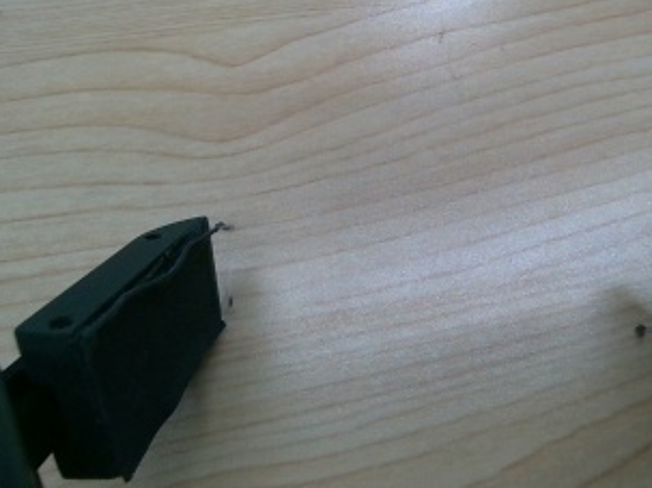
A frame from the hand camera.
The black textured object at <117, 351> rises 34 mm from the work surface.
